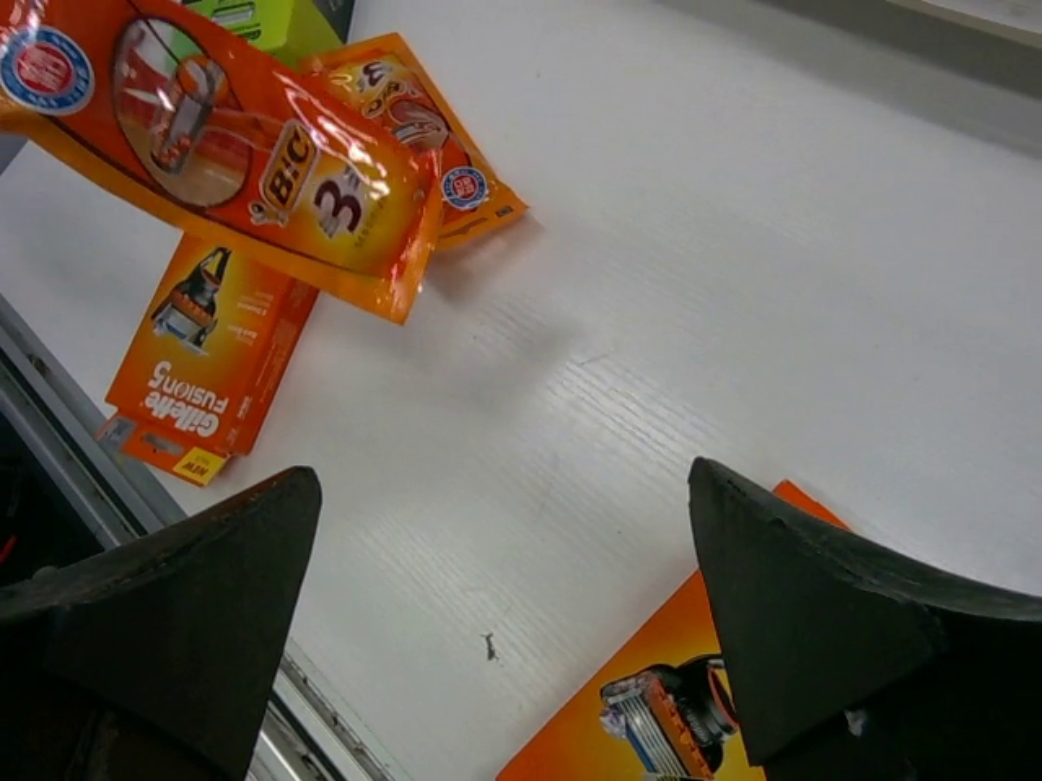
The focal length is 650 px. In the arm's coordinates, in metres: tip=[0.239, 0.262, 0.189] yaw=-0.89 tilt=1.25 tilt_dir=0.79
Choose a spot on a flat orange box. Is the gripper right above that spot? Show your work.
Flat orange box: pixel (684, 716)
Going straight down, the gripper lands at: (623, 553)
Offset right in the image ≈ 0.023 m
Offset up in the image ≈ -0.065 m
Image right, in the arm's axes = (cos(yaw), sin(yaw)) = (cos(-0.89), sin(-0.89)) = (0.629, -0.777)
Image up, in the arm's axes = (-sin(yaw), cos(yaw)) = (0.777, 0.629)
Move = offset right * image right + offset up * image up = 0.023 * (0.629, -0.777) + (-0.065) * (0.777, 0.629) = (-0.036, -0.059) m
Goal = tip + move = (0.239, 0.262) + (-0.036, -0.059) = (0.203, 0.203) m
Distance to move = sqrt((-0.036)^2 + (-0.059)^2) = 0.069 m
Lined up (within 0.02 m)? 0.069 >= 0.02, so no
